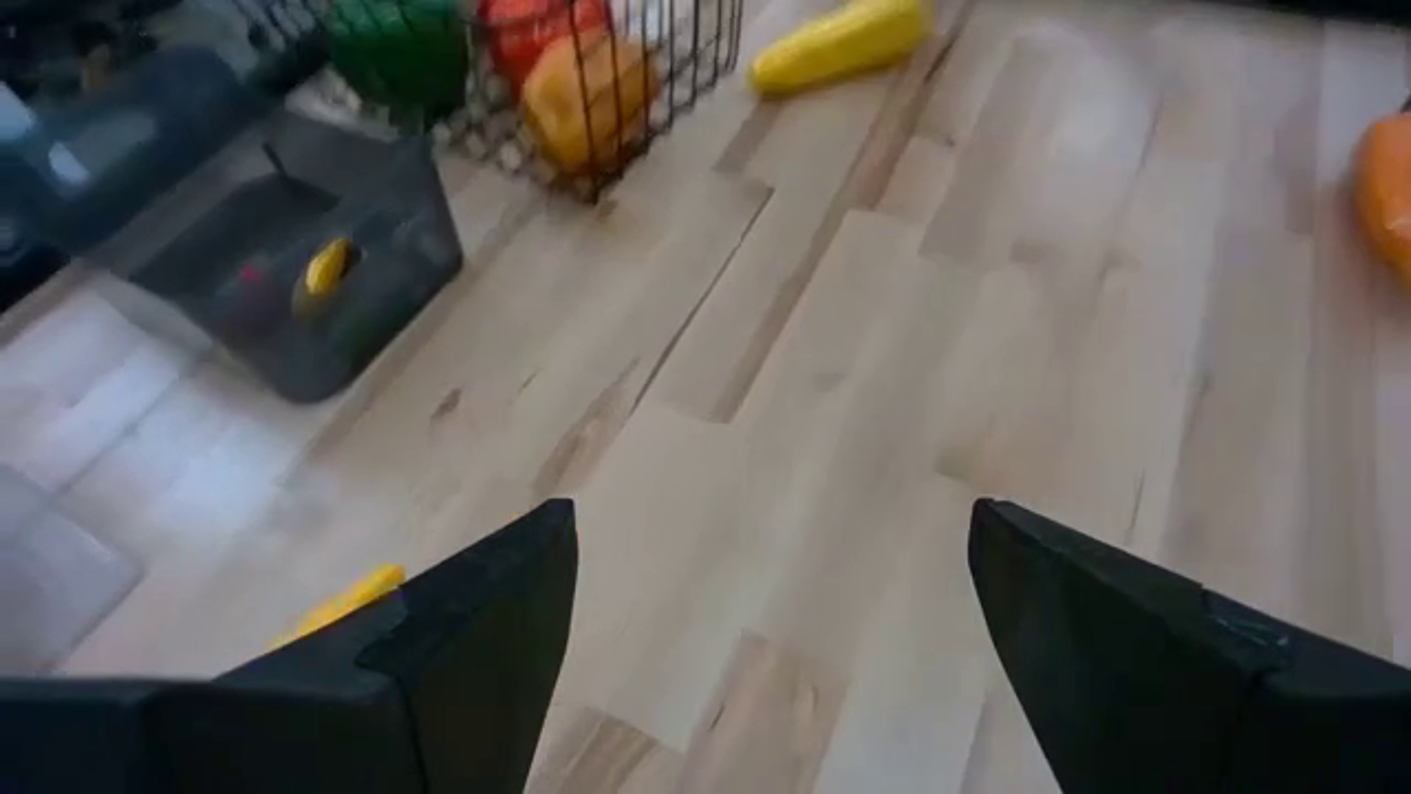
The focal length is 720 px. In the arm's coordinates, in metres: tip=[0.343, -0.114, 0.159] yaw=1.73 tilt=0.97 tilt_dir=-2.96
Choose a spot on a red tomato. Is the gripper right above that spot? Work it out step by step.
Red tomato: pixel (516, 51)
Going straight down, the gripper lands at: (755, 740)
Error right in the picture ≈ -0.130 m
Error up in the picture ≈ 0.363 m
Picture right, in the arm's axes = (cos(yaw), sin(yaw)) = (cos(1.73), sin(1.73)) = (-0.159, 0.987)
Picture up, in the arm's axes = (-sin(yaw), cos(yaw)) = (-0.987, -0.159)
Move = error right * picture right + error up * picture up = -0.130 * (-0.159, 0.987) + 0.363 * (-0.987, -0.159) = (-0.338, -0.186) m
Goal = tip + move = (0.343, -0.114) + (-0.338, -0.186) = (0.005, -0.300) m
Length of the move = sqrt((-0.338)^2 + (-0.186)^2) = 0.386 m
Lined up (within 0.02 m)? 0.386 >= 0.02, so no
